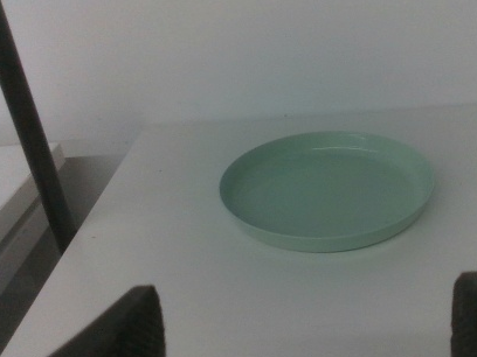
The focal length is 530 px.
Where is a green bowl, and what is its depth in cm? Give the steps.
Location: (326, 190)
Opposite edges: (220, 191), (431, 191)
Apparent size = 431 - 220 = 211 px
True size ≈ 18.5 cm
Distance from the camera = focal length · true size / apparent size = 530 · 18.5 / 211 = 46.5 cm
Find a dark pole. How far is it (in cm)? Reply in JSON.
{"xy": [20, 100], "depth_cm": 39.6}
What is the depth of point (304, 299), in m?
0.36
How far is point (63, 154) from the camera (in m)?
0.64
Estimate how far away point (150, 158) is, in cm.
58.4
